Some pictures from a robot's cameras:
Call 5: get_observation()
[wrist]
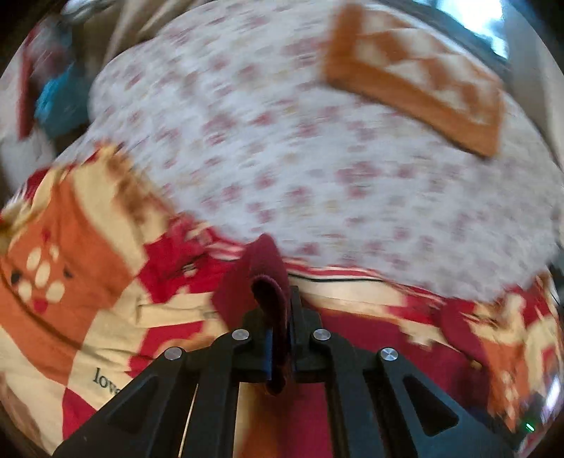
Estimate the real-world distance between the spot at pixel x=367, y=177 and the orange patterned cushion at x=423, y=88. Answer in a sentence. The actual distance between the spot at pixel x=367, y=177 and the orange patterned cushion at x=423, y=88 is close to 20.1 cm.
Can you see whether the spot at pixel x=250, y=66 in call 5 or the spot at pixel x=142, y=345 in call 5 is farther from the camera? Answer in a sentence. Ranking the spot at pixel x=250, y=66 in call 5 and the spot at pixel x=142, y=345 in call 5 by depth, the farther comes out as the spot at pixel x=250, y=66 in call 5.
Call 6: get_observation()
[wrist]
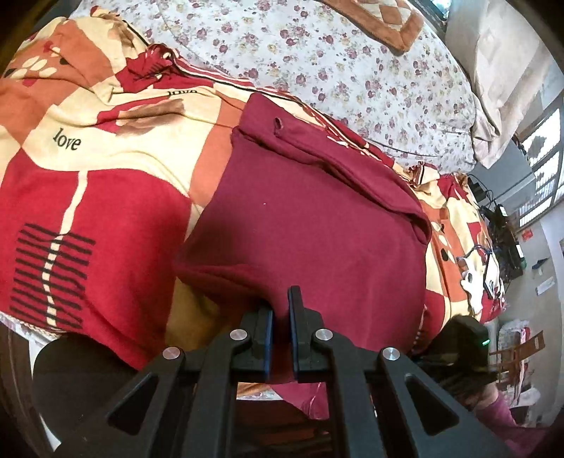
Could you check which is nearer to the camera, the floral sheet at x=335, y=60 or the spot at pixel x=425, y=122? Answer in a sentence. When the floral sheet at x=335, y=60 and the spot at pixel x=425, y=122 are compared by distance to the camera, the closer is the floral sheet at x=335, y=60.
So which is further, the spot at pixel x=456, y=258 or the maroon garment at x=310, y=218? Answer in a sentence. Between the spot at pixel x=456, y=258 and the maroon garment at x=310, y=218, the greater distance from the camera belongs to the spot at pixel x=456, y=258.
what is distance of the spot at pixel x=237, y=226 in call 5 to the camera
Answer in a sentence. The distance from the camera to the spot at pixel x=237, y=226 in call 5 comes out to 36.1 cm.
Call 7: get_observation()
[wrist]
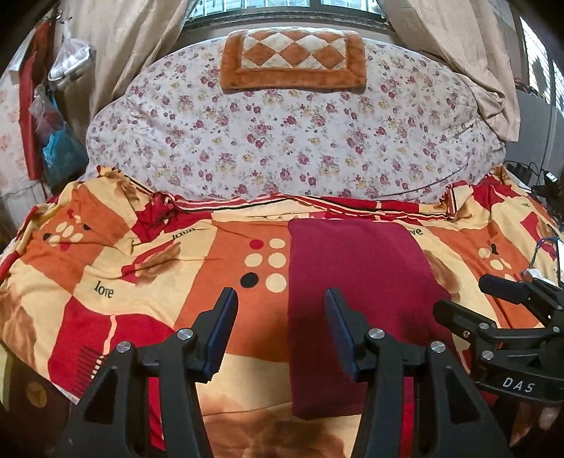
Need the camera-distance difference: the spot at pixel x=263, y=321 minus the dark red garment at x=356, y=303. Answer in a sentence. From the viewpoint, the spot at pixel x=263, y=321 is farther than the dark red garment at x=356, y=303 by approximately 5.1 cm.
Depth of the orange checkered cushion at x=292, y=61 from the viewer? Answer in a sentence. From the lens, the orange checkered cushion at x=292, y=61 is about 43.2 cm away.
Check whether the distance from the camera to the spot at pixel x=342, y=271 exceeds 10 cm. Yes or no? Yes
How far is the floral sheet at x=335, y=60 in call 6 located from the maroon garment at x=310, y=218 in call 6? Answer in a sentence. A string stretched from the floral sheet at x=335, y=60 in call 6 to the maroon garment at x=310, y=218 in call 6 would measure 44.4 cm.
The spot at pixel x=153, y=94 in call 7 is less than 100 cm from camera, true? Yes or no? Yes
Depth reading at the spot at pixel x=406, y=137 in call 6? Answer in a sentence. The distance from the camera to the spot at pixel x=406, y=137 in call 6 comes out to 54.8 cm.
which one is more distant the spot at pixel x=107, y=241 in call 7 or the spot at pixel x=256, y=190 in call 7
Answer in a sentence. Comparing the spot at pixel x=256, y=190 in call 7 and the spot at pixel x=107, y=241 in call 7, the more distant object is the spot at pixel x=256, y=190 in call 7.
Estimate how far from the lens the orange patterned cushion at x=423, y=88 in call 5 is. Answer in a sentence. The orange patterned cushion at x=423, y=88 in call 5 sits 24.3 cm from the camera.
